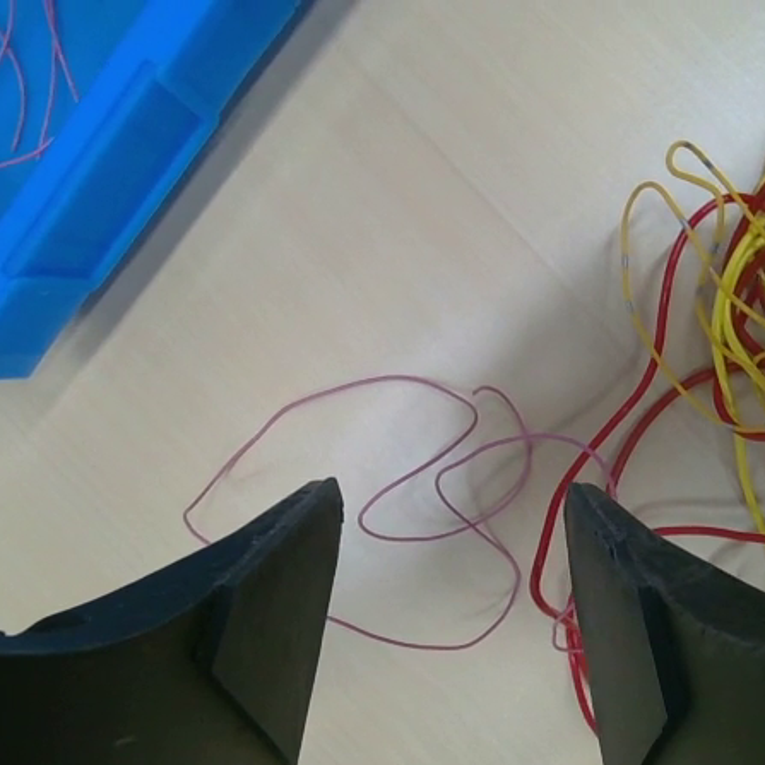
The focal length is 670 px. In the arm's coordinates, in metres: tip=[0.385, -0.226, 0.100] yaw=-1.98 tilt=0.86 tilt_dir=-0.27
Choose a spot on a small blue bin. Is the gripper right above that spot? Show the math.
Small blue bin: pixel (158, 67)
Going straight down, the gripper lands at: (500, 457)
Gap right in the image ≈ -0.084 m
Gap up in the image ≈ 0.110 m
Image right, in the arm's axes = (cos(yaw), sin(yaw)) = (cos(-1.98), sin(-1.98)) = (-0.398, -0.917)
Image up, in the arm's axes = (-sin(yaw), cos(yaw)) = (0.917, -0.398)
Move = gap right × image right + gap up × image up = -0.084 × (-0.398, -0.917) + 0.110 × (0.917, -0.398) = (0.134, 0.033) m
Goal = tip + move = (0.385, -0.226) + (0.134, 0.033) = (0.519, -0.193) m
Length of the move = √(0.134² + 0.033²) = 0.138 m
Lined up (within 0.02 m)? 0.138 ≥ 0.02, so no
